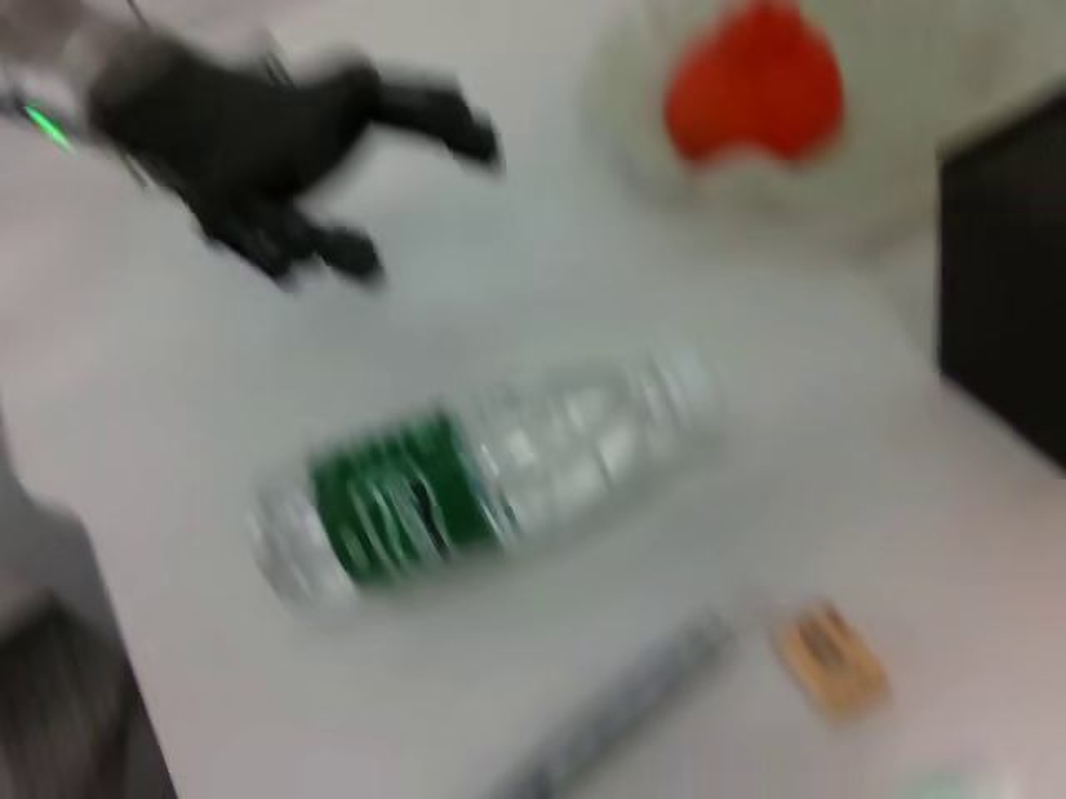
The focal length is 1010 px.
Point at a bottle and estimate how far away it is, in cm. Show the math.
Pixel: (502, 473)
Edge pixels: (253, 548), (716, 404)
Size in pixels = √((716 − 253)² + (548 − 404)²) = 485 px
True size ≈ 18.9 cm
Distance = focal length × true size / size in pixels = 1010 × 18.9 / 485 = 39.4 cm
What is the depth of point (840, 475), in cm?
37.3
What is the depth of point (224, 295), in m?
0.568
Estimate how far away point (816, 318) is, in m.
0.429
